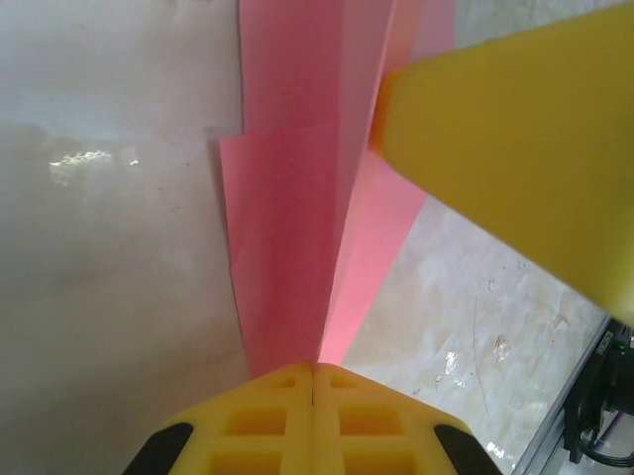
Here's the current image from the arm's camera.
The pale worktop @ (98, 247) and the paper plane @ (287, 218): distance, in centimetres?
4.1
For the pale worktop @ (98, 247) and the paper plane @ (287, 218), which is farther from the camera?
paper plane
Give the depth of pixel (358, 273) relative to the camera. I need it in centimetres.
12.1
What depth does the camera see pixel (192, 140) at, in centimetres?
8.2
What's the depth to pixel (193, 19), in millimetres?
79
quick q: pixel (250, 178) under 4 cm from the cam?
No
